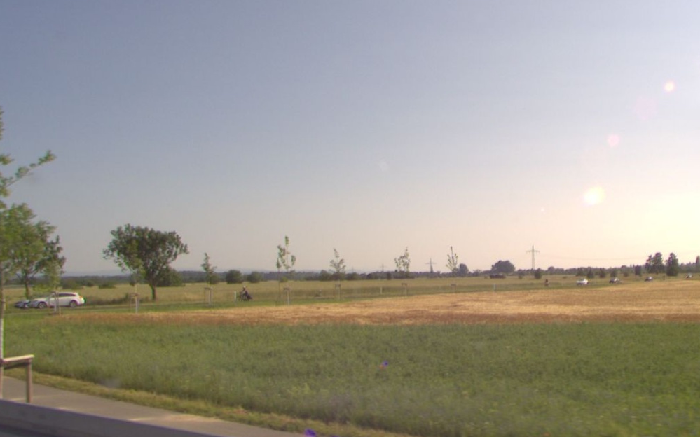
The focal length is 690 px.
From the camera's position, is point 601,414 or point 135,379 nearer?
point 601,414

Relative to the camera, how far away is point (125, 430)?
17.1 meters

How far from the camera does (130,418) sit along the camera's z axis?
60.9 feet

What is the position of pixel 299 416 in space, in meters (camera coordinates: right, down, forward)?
(-1.28, 4.93, 17.87)

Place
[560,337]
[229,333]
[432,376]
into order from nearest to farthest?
[432,376]
[560,337]
[229,333]

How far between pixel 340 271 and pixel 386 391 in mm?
58739

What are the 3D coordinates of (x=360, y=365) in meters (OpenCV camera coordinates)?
(0.39, 5.00, 24.34)

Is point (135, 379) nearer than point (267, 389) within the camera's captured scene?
No

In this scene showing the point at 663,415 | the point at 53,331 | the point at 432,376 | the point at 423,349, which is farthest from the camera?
the point at 53,331

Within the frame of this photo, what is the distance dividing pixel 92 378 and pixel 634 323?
2890cm

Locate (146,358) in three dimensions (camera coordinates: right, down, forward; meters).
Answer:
(-7.36, 4.99, 26.41)

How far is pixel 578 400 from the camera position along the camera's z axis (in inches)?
681

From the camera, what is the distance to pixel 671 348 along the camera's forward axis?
26.8 meters

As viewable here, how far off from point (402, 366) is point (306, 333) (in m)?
12.1

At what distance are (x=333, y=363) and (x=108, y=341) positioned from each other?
13.3 meters

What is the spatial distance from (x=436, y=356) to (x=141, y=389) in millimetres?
10774

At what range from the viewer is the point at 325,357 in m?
26.8

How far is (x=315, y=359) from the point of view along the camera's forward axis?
26.5 m

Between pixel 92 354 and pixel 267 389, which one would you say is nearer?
pixel 267 389

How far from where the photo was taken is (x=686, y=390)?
1814 cm

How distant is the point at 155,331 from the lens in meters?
39.8

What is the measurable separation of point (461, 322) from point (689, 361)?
2049 cm

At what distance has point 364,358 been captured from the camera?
26738 millimetres
